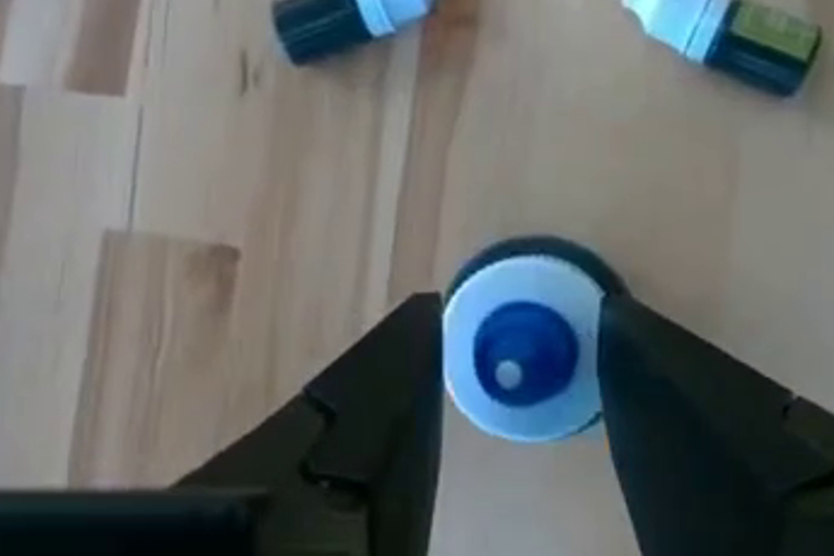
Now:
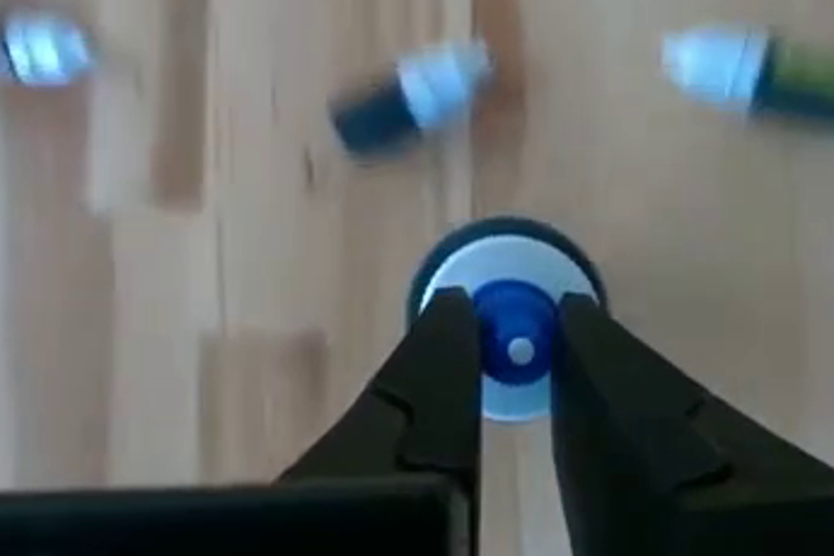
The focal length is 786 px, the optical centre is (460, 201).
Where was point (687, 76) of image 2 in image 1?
[645, 27]
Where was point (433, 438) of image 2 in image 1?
on the gripper
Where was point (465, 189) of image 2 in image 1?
[404, 112]
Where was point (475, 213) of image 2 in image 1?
[411, 138]
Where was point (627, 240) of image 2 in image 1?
[563, 183]
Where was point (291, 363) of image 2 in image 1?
[198, 271]
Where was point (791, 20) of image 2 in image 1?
out of view
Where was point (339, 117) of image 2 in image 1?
[282, 20]
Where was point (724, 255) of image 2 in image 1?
[657, 209]
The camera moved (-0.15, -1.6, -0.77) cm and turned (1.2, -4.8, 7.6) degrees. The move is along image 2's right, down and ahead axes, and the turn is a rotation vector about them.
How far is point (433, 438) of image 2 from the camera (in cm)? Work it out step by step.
Same point in image 1: it moves with the camera, so can't triangulate
Depth ~ 6.5 cm
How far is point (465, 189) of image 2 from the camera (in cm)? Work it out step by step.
Same point in image 1: (404, 112)
Lens distortion: small
Without the rotation = (404, 112) rotated by (-1.2, 4.8, -7.6) degrees = (460, 133)
Disparity in y = 133 - 189 = -56 px
Pixels from centre = 133 - 201 = -68 px
Depth = (focal length * move down - pixels from centre * move ahead) / disparity = (786 * (-1.6) - (-68) * (-0.77)) / (-56) = (-1257.6 - 52.36) / (-56) = -1309.96 / (-56) = 23.4 cm
